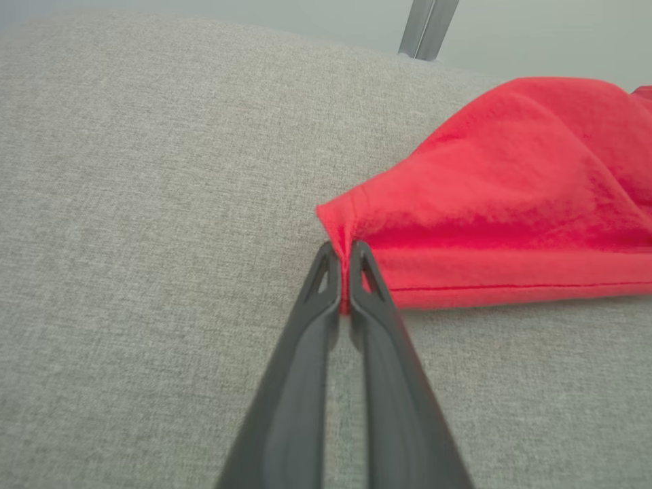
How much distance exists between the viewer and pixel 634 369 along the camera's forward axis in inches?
5.97

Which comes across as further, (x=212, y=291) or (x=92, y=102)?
(x=92, y=102)

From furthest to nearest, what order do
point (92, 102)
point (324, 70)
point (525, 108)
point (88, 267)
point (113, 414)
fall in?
point (324, 70)
point (92, 102)
point (525, 108)
point (88, 267)
point (113, 414)

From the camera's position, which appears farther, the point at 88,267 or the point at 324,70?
the point at 324,70

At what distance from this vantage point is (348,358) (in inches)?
5.39

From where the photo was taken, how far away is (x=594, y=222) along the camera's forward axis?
168 mm

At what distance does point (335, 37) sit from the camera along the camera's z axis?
0.573 meters

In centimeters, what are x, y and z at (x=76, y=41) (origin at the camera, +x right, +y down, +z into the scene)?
(-19.3, -15.7, 24.6)

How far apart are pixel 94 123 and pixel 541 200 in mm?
249

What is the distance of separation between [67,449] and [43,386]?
0.083ft

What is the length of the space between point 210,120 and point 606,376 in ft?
0.829

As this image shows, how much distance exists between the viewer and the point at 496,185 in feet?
0.511

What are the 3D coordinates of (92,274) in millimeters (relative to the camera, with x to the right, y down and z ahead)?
(-101, 13, 144)

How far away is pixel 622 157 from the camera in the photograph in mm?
178

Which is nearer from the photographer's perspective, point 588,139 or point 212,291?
point 212,291

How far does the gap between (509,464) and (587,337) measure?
0.247 feet

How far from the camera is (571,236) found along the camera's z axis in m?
0.167

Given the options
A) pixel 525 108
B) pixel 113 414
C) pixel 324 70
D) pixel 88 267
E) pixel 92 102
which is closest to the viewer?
pixel 113 414

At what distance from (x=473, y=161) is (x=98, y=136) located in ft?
0.681

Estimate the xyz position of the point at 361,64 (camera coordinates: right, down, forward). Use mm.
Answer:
(31, -154, 276)

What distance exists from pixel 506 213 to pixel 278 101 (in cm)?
16.1

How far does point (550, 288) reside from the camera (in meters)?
0.147

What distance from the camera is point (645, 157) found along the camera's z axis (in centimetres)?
17.7
